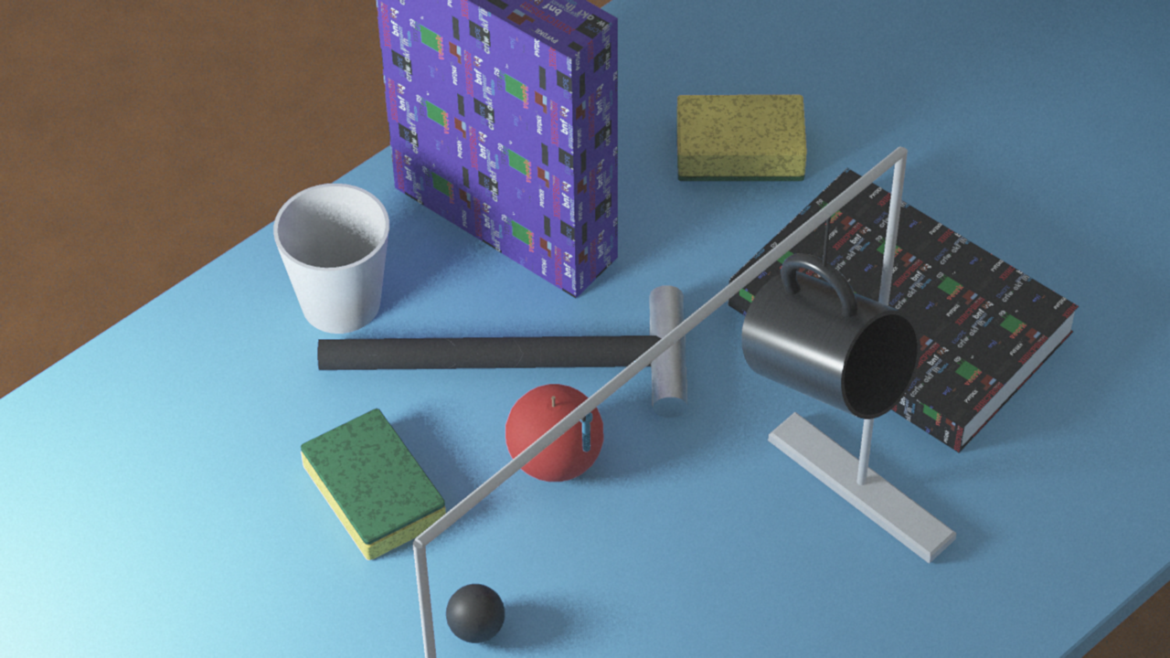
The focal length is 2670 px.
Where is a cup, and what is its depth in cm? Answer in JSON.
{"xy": [335, 241], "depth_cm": 212.1}
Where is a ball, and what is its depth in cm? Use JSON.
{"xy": [475, 613], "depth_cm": 190.0}
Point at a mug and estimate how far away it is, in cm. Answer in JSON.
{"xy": [821, 336], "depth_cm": 173.8}
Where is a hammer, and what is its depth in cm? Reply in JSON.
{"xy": [533, 353], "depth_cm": 206.7}
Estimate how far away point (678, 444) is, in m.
2.04
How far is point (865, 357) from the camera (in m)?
1.80
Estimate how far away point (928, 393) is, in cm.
202.7
